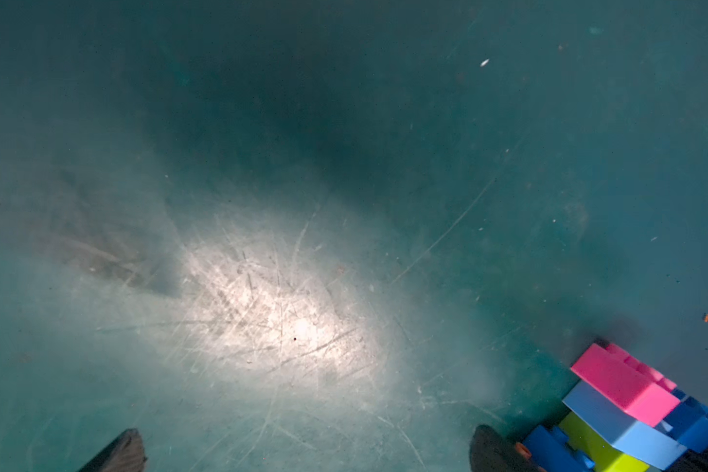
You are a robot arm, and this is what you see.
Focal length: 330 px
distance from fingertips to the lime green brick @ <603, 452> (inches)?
That's about 8.2 inches.
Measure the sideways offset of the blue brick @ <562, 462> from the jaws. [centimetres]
Estimate: 15.3 centimetres right.
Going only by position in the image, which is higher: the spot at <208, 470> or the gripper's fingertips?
In the image, the gripper's fingertips appear higher than the spot at <208, 470>.
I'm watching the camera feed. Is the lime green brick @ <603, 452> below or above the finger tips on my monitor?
In the image, the lime green brick @ <603, 452> is below the finger tips.
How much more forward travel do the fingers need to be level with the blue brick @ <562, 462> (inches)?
Around 2.2 inches forward.
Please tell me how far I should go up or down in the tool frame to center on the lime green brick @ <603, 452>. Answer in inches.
It's 4.0 inches down in the gripper's frame.
